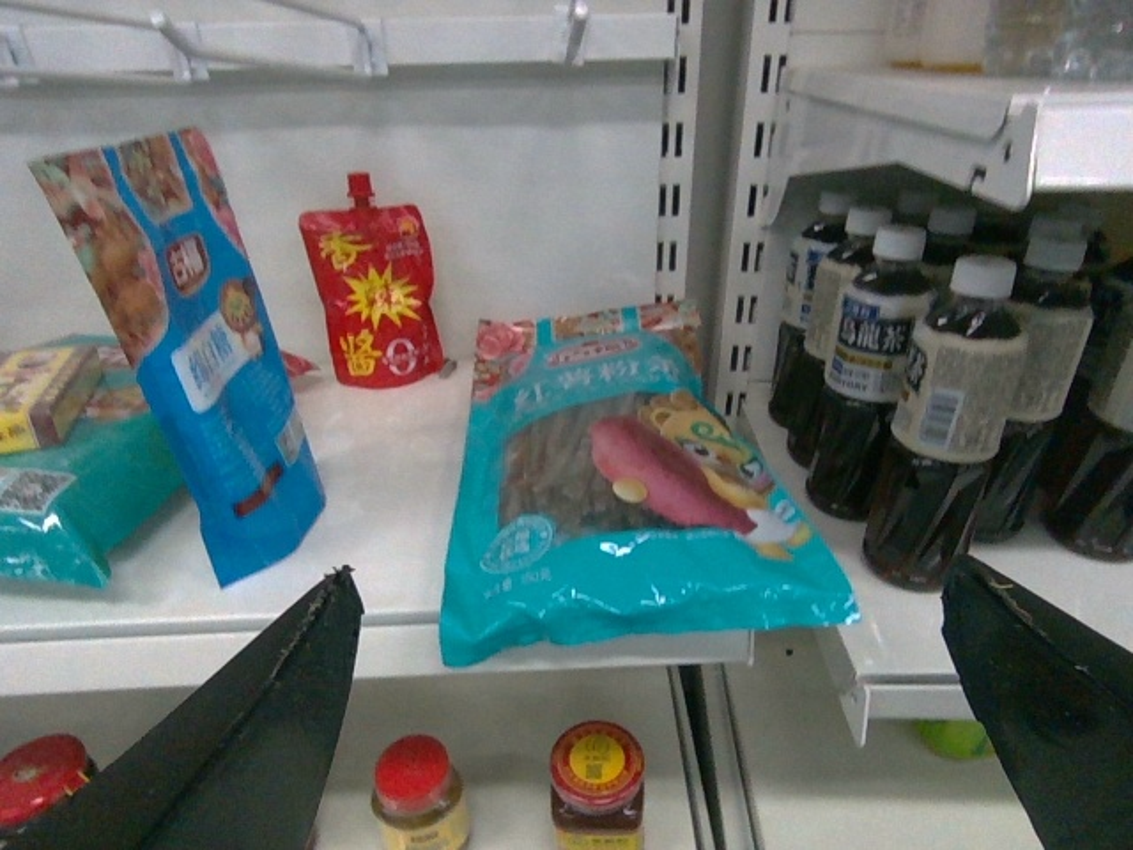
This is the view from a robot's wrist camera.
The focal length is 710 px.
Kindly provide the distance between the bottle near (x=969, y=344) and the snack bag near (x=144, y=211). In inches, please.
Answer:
16.7 in
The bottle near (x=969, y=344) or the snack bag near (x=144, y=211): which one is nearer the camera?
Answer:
the snack bag
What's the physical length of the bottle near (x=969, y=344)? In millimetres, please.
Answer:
210 mm
